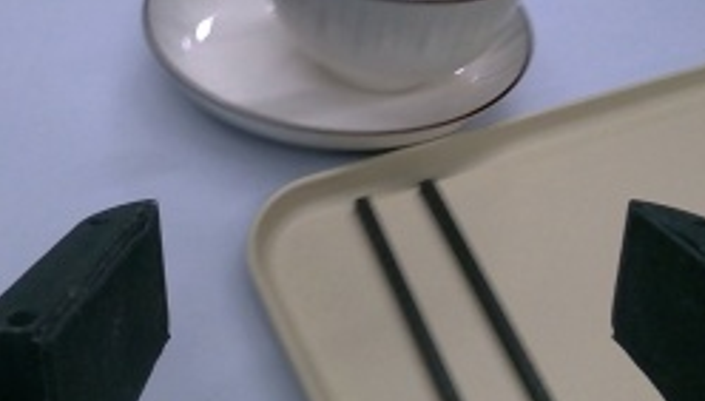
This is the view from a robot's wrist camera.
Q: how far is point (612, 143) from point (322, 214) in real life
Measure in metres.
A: Best guess: 0.144 m.
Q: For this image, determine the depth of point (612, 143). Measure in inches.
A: Maybe 11.4 in.
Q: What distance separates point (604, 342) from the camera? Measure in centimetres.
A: Its depth is about 21.5 cm.
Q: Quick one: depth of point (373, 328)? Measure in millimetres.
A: 208 mm or so.
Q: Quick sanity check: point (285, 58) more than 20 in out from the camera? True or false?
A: False.
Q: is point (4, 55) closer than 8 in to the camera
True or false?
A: False.
